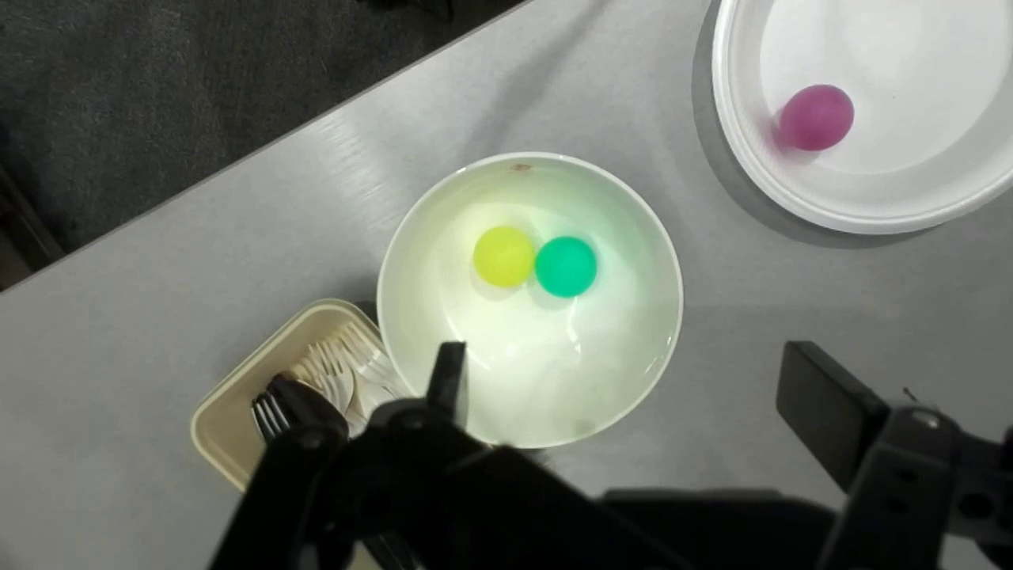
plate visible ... True.
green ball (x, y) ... [566, 267]
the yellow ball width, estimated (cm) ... 4
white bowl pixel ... [539, 357]
